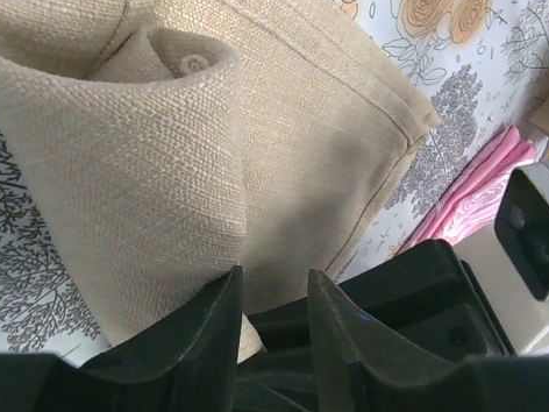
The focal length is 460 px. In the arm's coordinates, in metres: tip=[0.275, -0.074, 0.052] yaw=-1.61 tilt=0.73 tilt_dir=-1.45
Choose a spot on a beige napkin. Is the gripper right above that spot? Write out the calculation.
Beige napkin: at (201, 121)
Spot straight below the gripper: (206, 217)
Gap right in the picture ≈ -0.016 m
Gap up in the picture ≈ 0.063 m
Picture right, in the arm's axes = (cos(yaw), sin(yaw)) = (cos(-1.61), sin(-1.61)) = (-0.039, -0.999)
Picture up, in the arm's axes = (-sin(yaw), cos(yaw)) = (0.999, -0.039)
Move = gap right × picture right + gap up × picture up = -0.016 × (-0.039, -0.999) + 0.063 × (0.999, -0.039) = (0.064, 0.014) m
Target = tip + move = (0.275, -0.074) + (0.064, 0.014) = (0.339, -0.060) m
Distance to move = √(0.064² + 0.014²) = 0.066 m
Lined up (within 0.02 m)? 0.066 ≥ 0.02, so no
